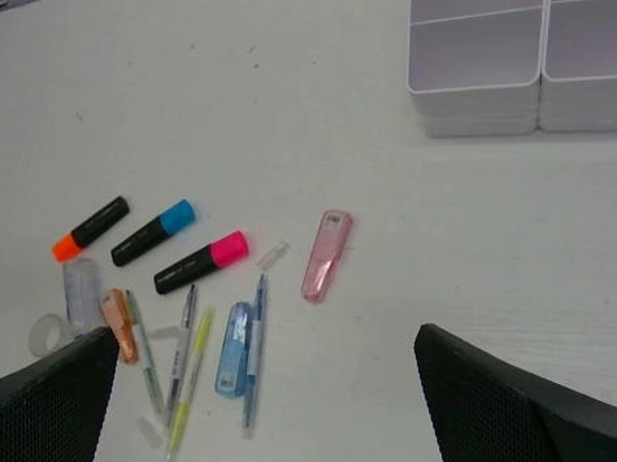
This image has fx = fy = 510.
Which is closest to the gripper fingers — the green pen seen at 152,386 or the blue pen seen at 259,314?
The closer one is the blue pen.

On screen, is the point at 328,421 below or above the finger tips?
In the photo, the point at 328,421 is below the finger tips.

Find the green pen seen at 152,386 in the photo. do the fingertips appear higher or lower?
The fingertips are higher in the photo.

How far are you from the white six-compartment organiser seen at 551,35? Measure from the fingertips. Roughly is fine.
About 338 mm straight-line.

